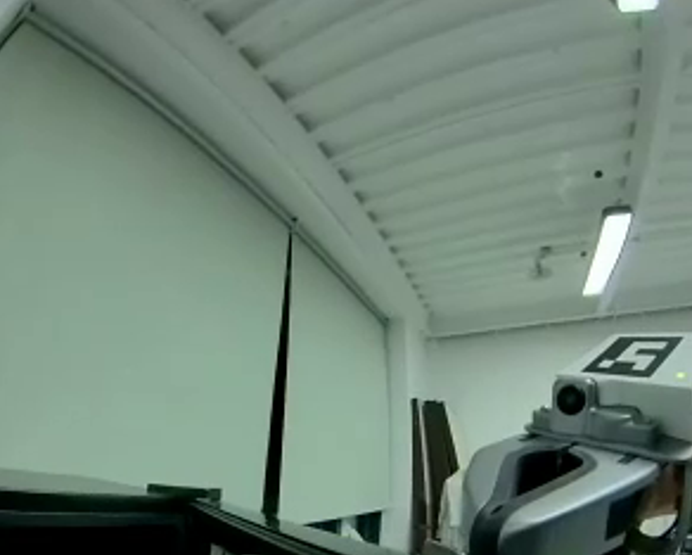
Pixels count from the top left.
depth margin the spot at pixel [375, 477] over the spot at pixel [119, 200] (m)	1.5
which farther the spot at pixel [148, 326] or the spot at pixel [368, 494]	spot at pixel [368, 494]
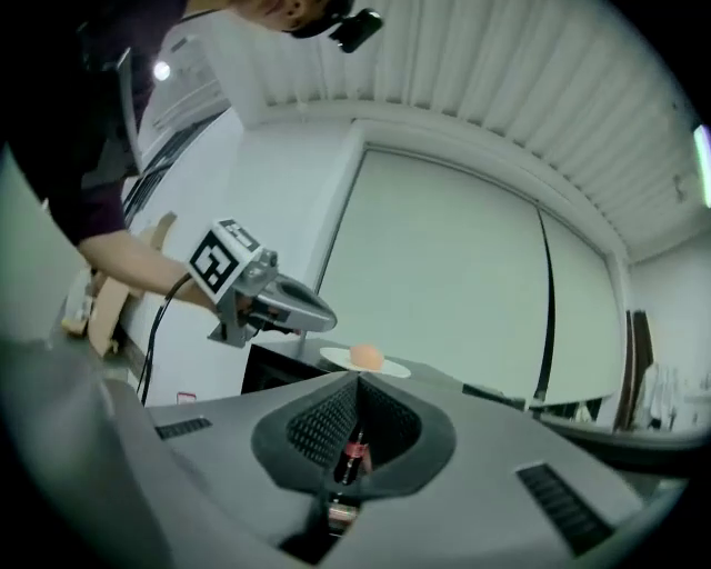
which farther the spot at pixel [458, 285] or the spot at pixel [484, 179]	spot at pixel [484, 179]
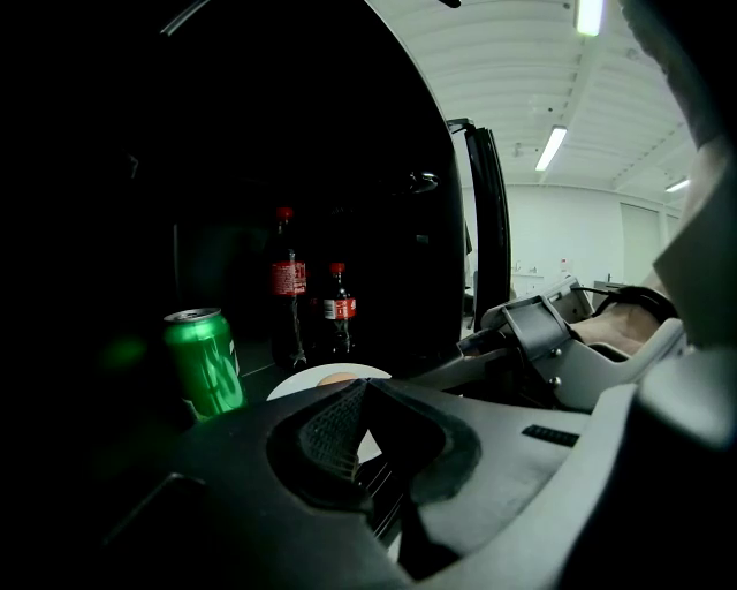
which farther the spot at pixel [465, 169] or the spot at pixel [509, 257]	spot at pixel [465, 169]
